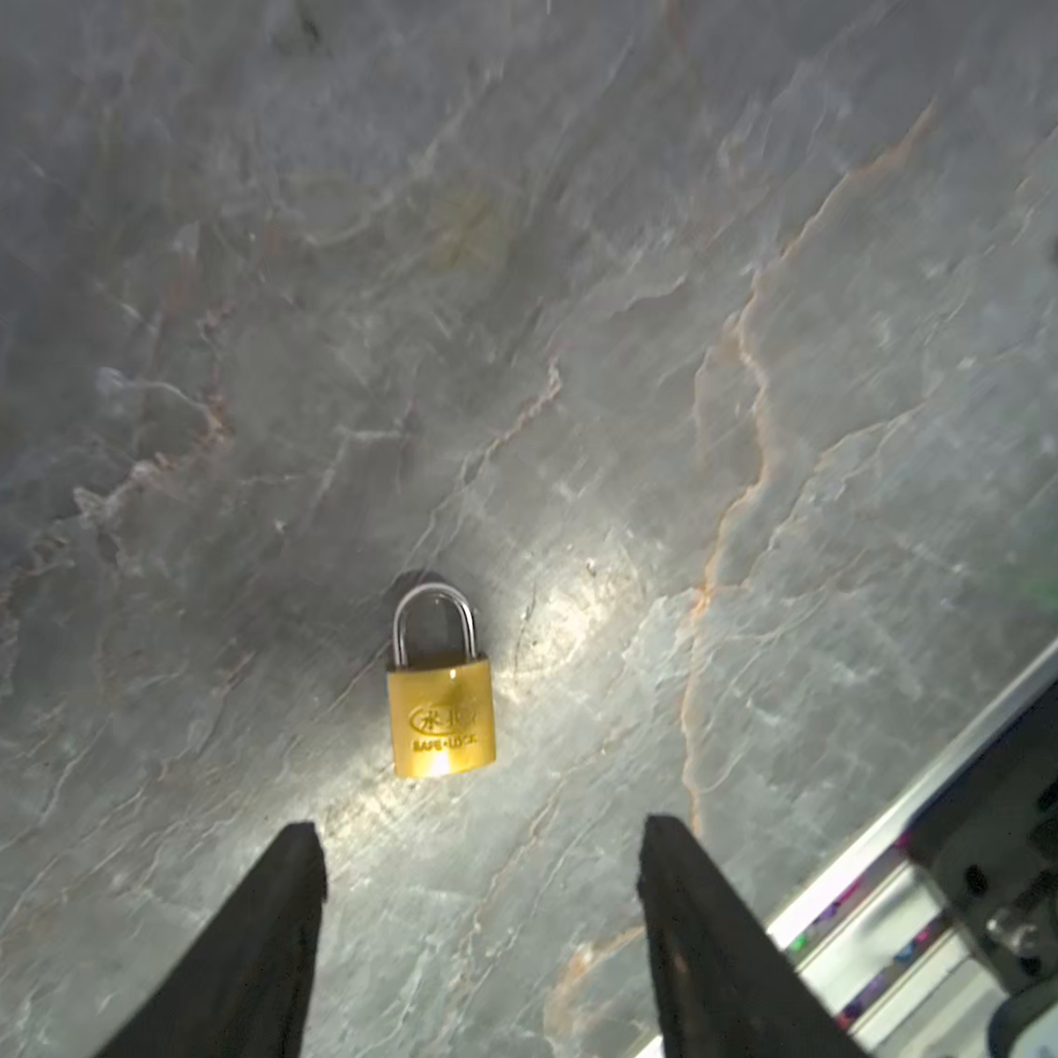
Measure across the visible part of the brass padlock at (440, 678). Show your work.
True size ≈ 2.4 cm
Endpoints: (388, 683), (489, 674)
Apparent size = sqrt((489 - 388)^2 + (683 - 674)^2) = 101 px
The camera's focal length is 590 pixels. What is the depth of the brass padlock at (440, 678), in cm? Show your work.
Depth = focal length * true size / apparent size = 590 * 2.4 / 101 = 14.0 cm
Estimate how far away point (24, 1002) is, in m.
0.14
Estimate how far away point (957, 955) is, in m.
0.18
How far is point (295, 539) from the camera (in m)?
0.14
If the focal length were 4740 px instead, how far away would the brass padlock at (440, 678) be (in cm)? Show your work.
Depth = focal length * true size / apparent size = 4740 * 2.4 / 101 = 112.6 cm
